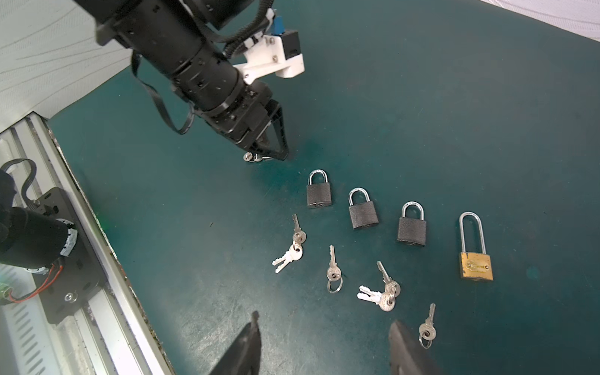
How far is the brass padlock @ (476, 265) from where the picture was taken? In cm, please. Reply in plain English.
The brass padlock @ (476, 265) sits about 24.8cm away.
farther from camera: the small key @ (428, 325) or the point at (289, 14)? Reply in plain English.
The point at (289, 14) lies farther out.
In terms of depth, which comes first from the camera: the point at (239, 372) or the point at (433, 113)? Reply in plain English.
the point at (239, 372)
